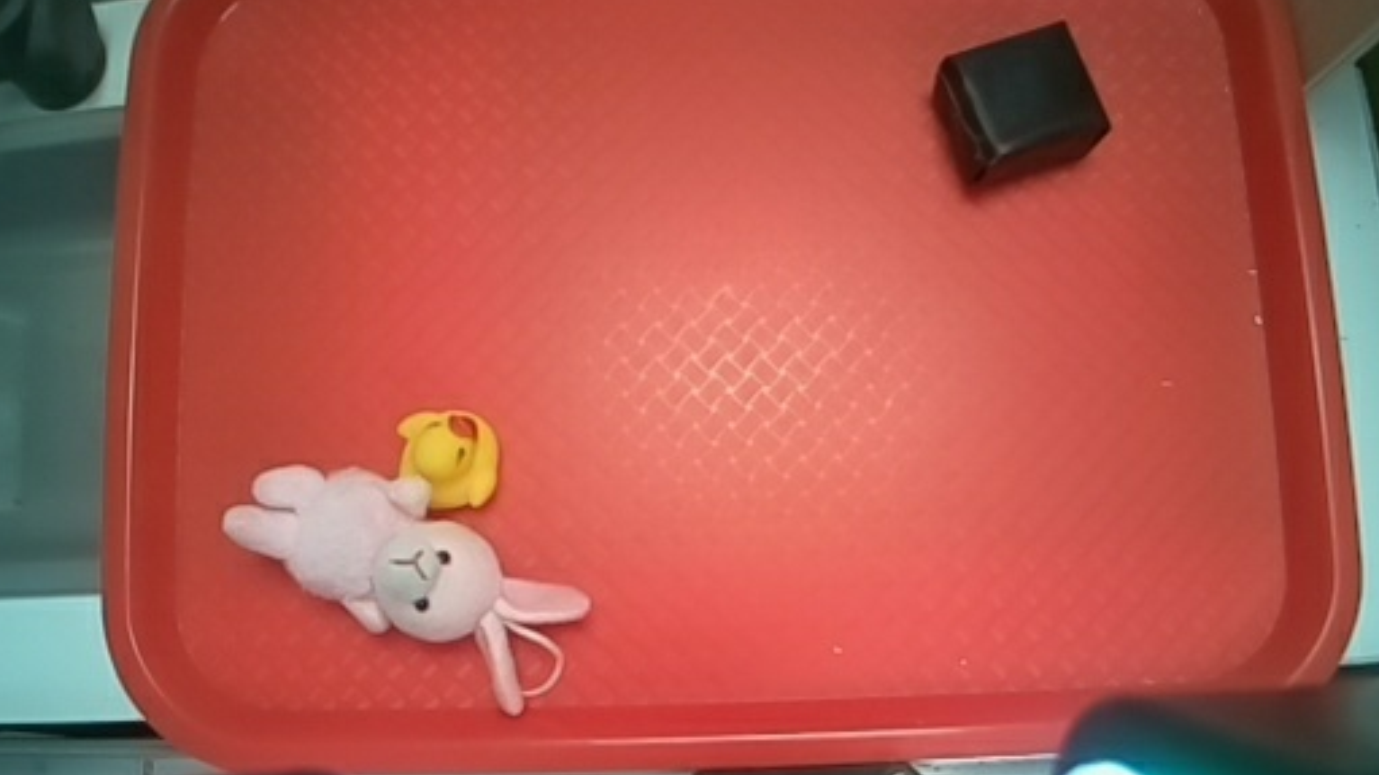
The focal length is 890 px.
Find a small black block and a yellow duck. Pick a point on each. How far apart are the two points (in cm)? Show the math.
Small black block: at (1021, 103), depth ~ 29.5 cm
Yellow duck: at (452, 457), depth ~ 27.2 cm
Gap in the image plane ~ 22.0 cm
Depth gap = 29.5 - 27.2 = 2.3 cm
Distance = sqrt(gap in the image plane**2 + depth gap**2) = sqrt(22.0**2 + 2.3**2) = 22.1 cm
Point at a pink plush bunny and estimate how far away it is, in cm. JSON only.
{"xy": [395, 565], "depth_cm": 26.2}
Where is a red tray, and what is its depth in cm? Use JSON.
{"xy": [724, 719], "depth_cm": 28.1}
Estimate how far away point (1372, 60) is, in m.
0.317
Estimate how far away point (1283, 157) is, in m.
0.303
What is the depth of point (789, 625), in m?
0.293
